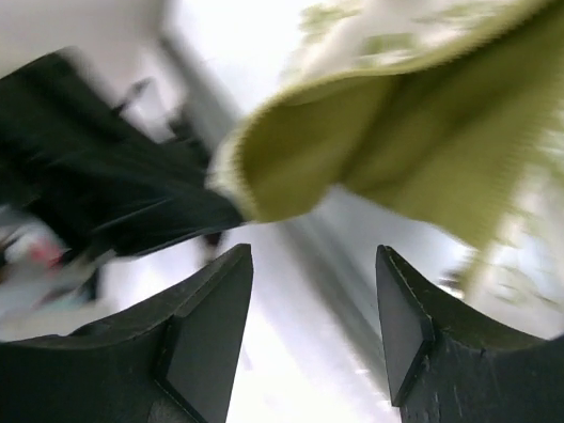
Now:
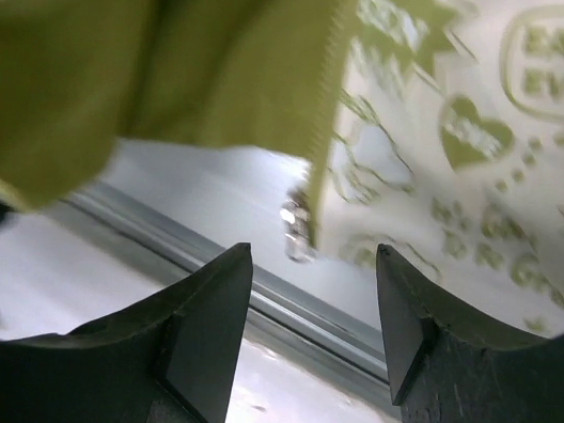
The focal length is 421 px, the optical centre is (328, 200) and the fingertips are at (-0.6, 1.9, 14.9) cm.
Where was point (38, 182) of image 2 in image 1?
[274, 203]
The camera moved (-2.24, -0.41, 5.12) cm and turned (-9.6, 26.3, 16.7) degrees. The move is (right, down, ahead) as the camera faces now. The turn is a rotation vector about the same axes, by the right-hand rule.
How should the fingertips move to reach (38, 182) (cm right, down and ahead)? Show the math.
Same point in image 1: (274, 203)
Lens distortion: too large to triangulate
Depth ~ 14.2 cm
Right of the camera = (x - centre x) * depth / focal length = (38 - 328) * 14.2 / 421 = -9.8 cm
Down from the camera = (y - centre y) * depth / focal length = (182 - 200) * 14.2 / 421 = -0.6 cm
Offset = (right, down, depth) - fingertips = (-9.8, -0.6, 14.2) - (-0.6, 1.9, 14.9) = (-9.2, -2.5, -0.7) cm
If I closed now, would that point be between the fingertips? no
